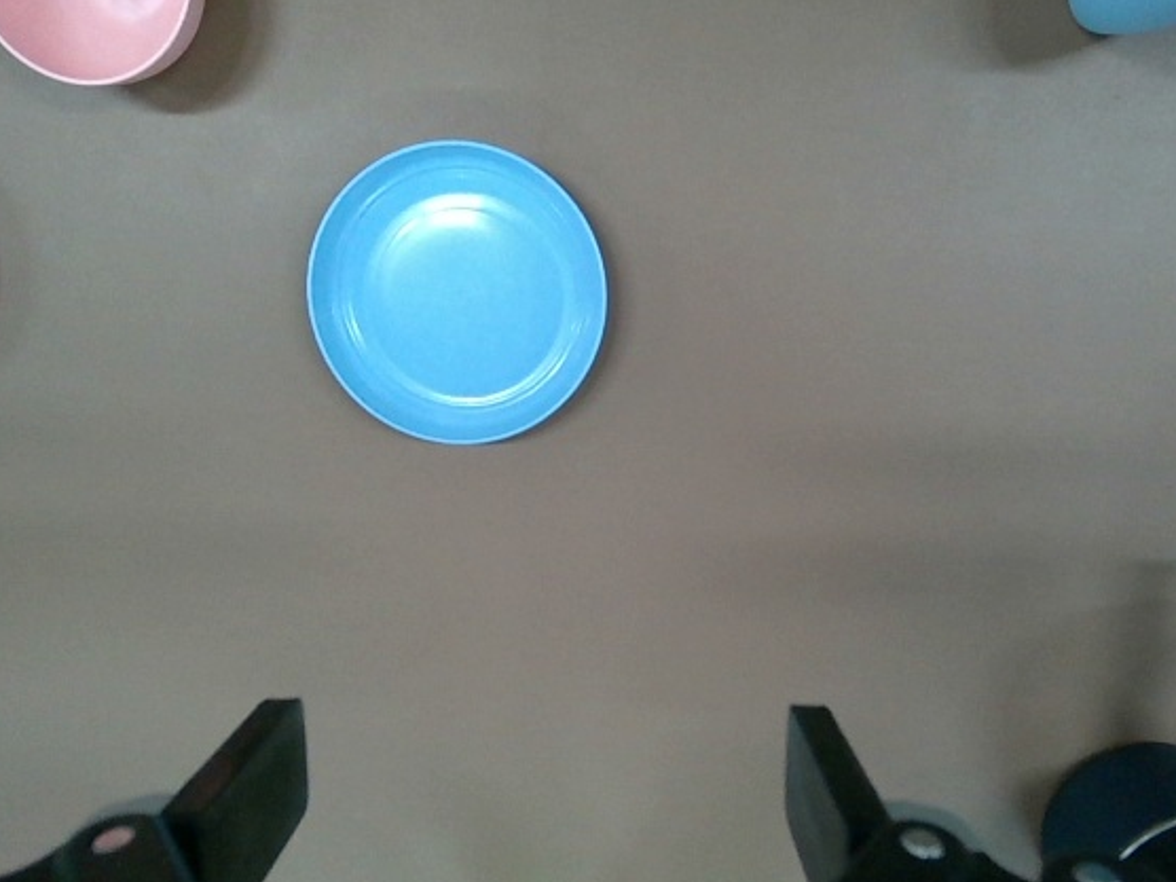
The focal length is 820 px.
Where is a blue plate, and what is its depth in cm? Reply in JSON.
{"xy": [457, 295], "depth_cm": 55.7}
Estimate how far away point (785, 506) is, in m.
0.589
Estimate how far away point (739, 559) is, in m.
0.598
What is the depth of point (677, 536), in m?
0.595
